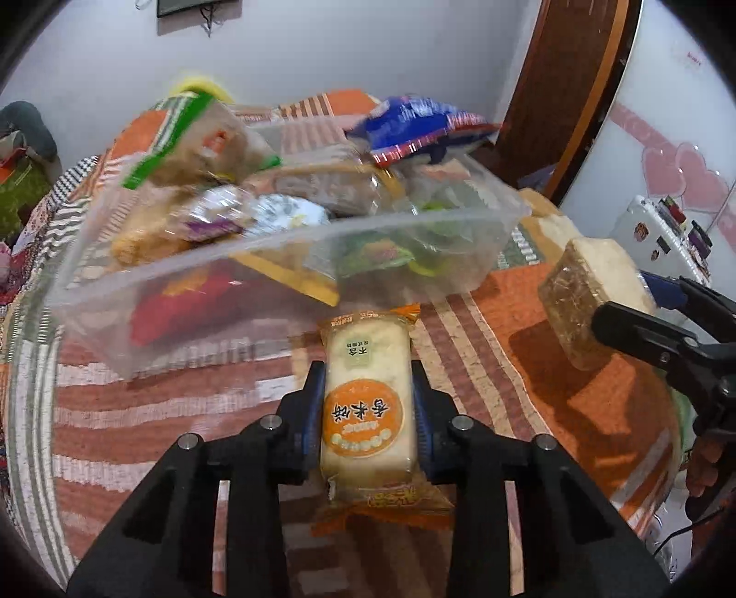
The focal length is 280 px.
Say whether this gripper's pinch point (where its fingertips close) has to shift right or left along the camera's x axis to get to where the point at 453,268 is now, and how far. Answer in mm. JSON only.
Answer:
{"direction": "right", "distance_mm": 49}

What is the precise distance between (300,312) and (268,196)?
2.68 inches

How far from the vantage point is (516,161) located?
5.784ft

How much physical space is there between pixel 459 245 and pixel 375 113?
0.364 ft

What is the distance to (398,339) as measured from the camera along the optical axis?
0.12m

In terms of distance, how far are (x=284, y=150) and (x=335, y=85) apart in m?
1.47

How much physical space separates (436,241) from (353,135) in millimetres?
132

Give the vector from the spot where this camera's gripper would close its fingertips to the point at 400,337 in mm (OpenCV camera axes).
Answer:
(14, -18, -13)

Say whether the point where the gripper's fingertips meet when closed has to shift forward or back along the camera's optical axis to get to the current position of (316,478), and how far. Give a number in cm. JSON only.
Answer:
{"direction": "back", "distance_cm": 2.8}

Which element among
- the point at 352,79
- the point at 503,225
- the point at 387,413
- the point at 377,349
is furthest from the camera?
the point at 352,79

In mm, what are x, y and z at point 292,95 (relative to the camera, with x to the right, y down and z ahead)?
(-408, -1078, 1191)

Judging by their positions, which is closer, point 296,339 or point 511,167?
point 296,339

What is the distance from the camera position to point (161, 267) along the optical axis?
0.08 metres

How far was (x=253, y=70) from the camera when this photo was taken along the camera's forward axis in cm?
97.0

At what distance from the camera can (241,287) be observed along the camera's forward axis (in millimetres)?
108

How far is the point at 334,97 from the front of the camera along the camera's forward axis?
56.0 centimetres

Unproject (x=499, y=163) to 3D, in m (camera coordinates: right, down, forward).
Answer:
(0.995, -1.026, 1.817)

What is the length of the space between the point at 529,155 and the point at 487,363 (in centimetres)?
212.4

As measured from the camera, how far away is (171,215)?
0.12 m

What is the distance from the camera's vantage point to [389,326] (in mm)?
121

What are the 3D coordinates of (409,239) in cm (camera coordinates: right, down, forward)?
(1.8, -2.6, 12.2)

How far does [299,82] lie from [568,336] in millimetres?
1609

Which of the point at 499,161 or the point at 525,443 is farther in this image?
the point at 499,161

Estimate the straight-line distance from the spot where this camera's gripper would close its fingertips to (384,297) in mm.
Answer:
44

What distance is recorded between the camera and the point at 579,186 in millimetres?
932

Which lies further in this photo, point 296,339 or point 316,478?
point 296,339

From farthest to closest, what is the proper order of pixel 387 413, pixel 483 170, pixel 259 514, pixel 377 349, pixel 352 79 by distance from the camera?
pixel 352 79 → pixel 483 170 → pixel 377 349 → pixel 387 413 → pixel 259 514
